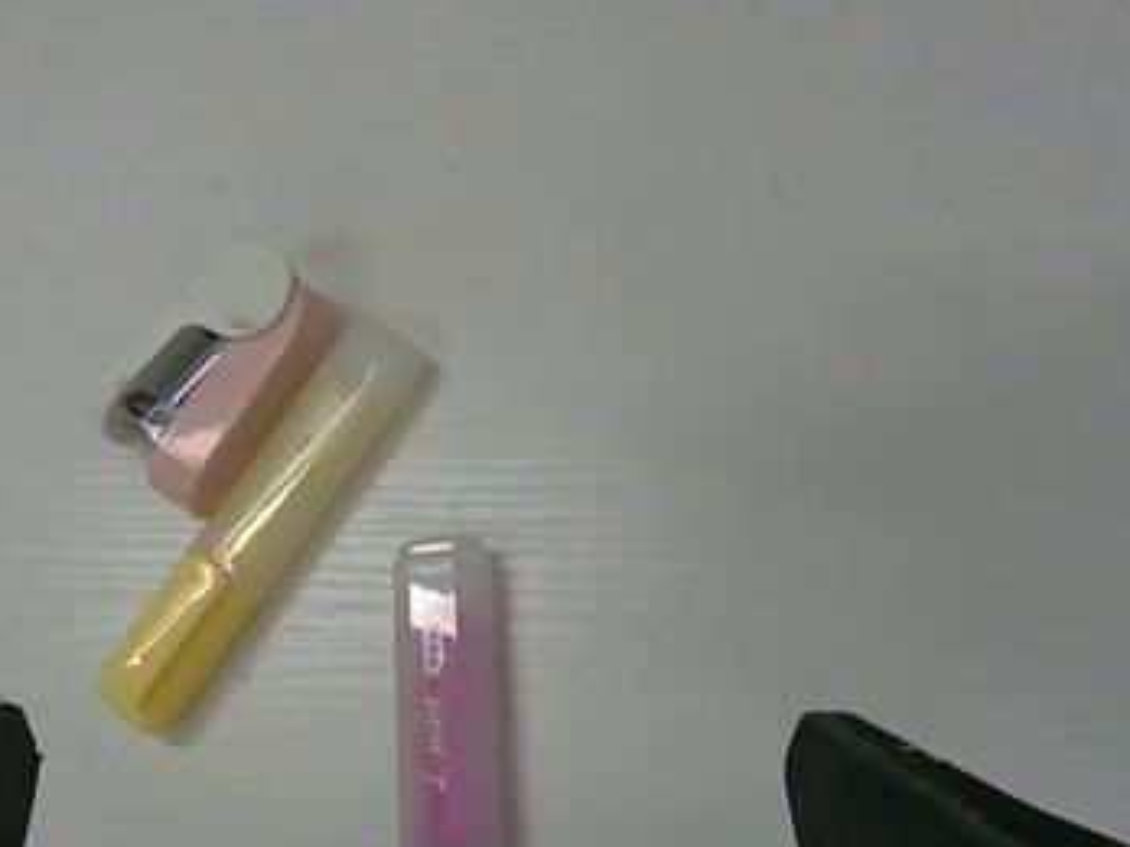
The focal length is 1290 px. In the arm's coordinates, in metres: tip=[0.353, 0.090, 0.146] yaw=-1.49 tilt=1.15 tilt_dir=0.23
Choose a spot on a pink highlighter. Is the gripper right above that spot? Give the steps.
Pink highlighter: pixel (454, 793)
Going straight down, the gripper lands at: (618, 821)
Offset right in the picture ≈ -0.034 m
Offset up in the picture ≈ 0.007 m
Picture right, in the arm's axes = (cos(yaw), sin(yaw)) = (cos(-1.49), sin(-1.49)) = (0.081, -0.997)
Picture up, in the arm's axes = (-sin(yaw), cos(yaw)) = (0.997, 0.081)
Move = offset right × picture right + offset up × picture up = -0.034 × (0.081, -0.997) + 0.007 × (0.997, 0.081) = (0.004, 0.034) m
New position = tip + move = (0.353, 0.090) + (0.004, 0.034) = (0.357, 0.124) m
Length of the move = √(0.004² + 0.034²) = 0.034 m
Lined up (within 0.02 m)? 0.034 ≥ 0.02, so no
